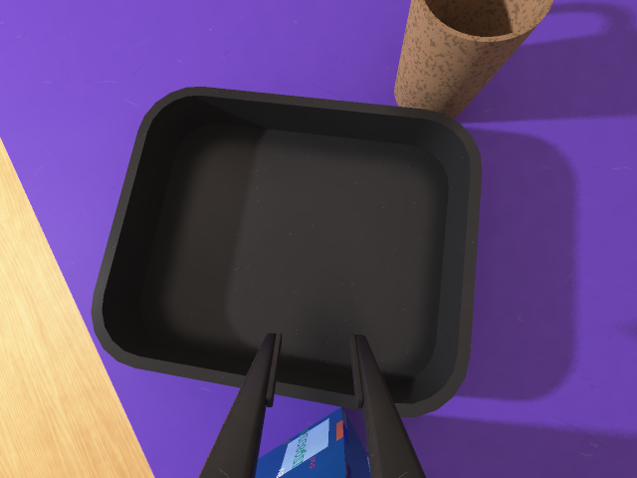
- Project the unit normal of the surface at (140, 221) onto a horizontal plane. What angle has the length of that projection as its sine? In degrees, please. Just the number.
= 90
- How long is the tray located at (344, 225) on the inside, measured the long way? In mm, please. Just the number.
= 243
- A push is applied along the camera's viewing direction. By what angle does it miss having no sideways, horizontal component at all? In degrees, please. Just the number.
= 10
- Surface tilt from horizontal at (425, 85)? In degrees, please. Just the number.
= 86
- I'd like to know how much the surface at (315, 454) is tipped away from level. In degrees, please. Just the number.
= 90
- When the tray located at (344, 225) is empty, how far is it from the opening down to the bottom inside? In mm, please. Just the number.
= 39
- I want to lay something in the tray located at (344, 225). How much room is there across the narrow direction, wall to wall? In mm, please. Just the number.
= 196
